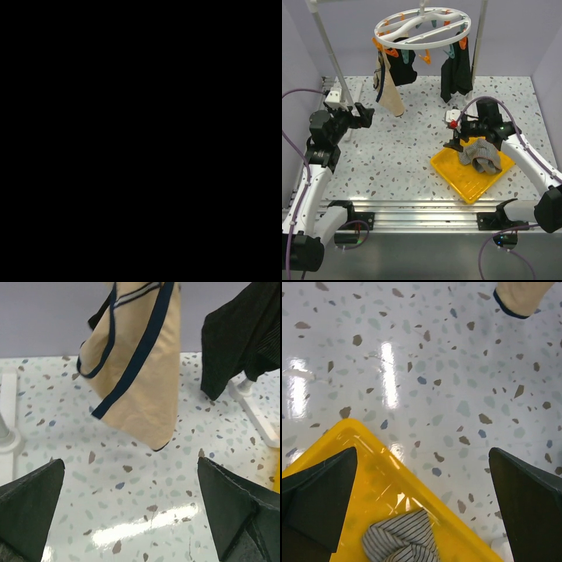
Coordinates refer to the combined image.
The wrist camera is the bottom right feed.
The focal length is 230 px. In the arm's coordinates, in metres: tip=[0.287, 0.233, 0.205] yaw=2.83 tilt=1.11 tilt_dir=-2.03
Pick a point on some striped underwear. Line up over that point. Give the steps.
Striped underwear: at (403, 543)
Going straight down, the gripper lands at: (394, 463)
Gap right in the picture ≈ 0.017 m
Gap up in the picture ≈ -0.099 m
Picture right, in the arm's axes = (cos(yaw), sin(yaw)) = (cos(2.83), sin(2.83)) = (-0.952, 0.307)
Picture up, in the arm's axes = (-sin(yaw), cos(yaw)) = (-0.307, -0.952)
Move = gap right * picture right + gap up * picture up = 0.017 * (-0.952, 0.307) + (-0.099) * (-0.307, -0.952) = (0.014, 0.099) m
Goal = tip + move = (0.287, 0.233) + (0.014, 0.099) = (0.301, 0.332) m
Distance to move = sqrt(0.014^2 + 0.099^2) = 0.100 m
Already lined up (within 0.02 m)? 0.100 >= 0.02, so no
